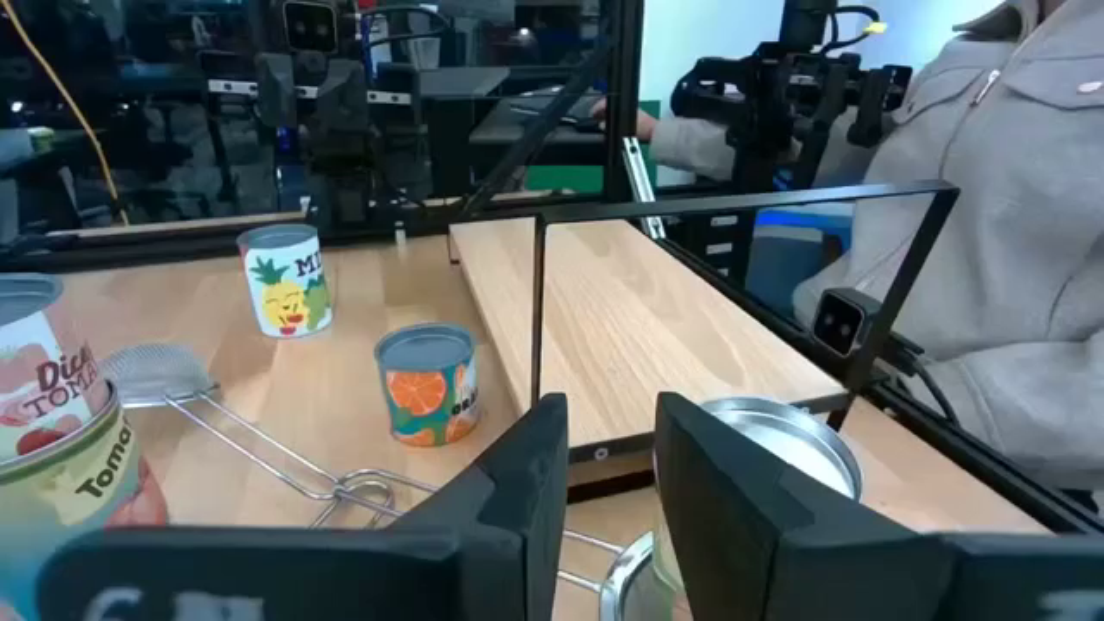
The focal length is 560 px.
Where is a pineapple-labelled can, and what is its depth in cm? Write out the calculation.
Location: (282, 256)
Edges: (274, 224), (298, 336)
Apparent size = sqrt((298 - 274)**2 + (336 - 224)**2) = 115 px
Real size ~ 10.0 cm
Distance = focal length * real size / apparent size = 560 * 10.0 / 115 = 48.7 cm
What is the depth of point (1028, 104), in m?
0.488
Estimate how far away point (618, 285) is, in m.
0.481
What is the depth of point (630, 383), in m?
0.349
